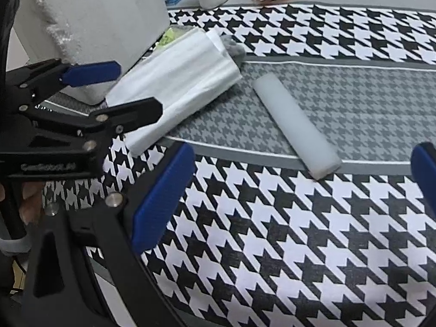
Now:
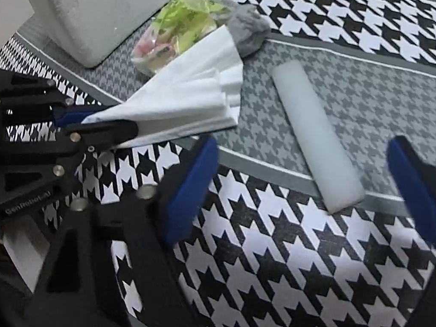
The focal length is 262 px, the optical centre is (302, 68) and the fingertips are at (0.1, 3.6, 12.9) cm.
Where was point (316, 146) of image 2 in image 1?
[297, 134]
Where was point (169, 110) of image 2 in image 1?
[173, 116]
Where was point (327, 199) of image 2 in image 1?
[312, 171]
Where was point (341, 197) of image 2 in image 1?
[322, 165]
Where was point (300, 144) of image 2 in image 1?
[284, 133]
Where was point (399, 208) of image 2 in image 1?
[373, 170]
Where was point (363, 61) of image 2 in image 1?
[325, 66]
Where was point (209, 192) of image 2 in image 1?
[217, 181]
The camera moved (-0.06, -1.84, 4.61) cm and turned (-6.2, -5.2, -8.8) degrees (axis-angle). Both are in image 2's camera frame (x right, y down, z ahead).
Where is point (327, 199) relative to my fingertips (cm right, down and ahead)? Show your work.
Match in image 1: (312, 171)
Lens distortion: too large to triangulate
Depth: about 12.3 cm
Right of the camera: about 1.3 cm
Down from the camera: about 6.8 cm
From the fingertips = (right, down, depth) - fingertips = (1.3, 6.8, 12.3) - (0.1, 3.6, 12.9) = (1.2, 3.2, -0.6) cm
Is that point where the fingertips would close? no
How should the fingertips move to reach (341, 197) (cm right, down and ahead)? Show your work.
Match in image 1: (322, 165)
Lens distortion: too large to triangulate
Depth: about 12.1 cm
Right of the camera: about 2.0 cm
Down from the camera: about 6.6 cm
From the fingertips = (right, down, depth) - fingertips = (2.0, 6.6, 12.1) - (0.1, 3.6, 12.9) = (1.9, 3.0, -0.8) cm
Is that point where the fingertips would close? no
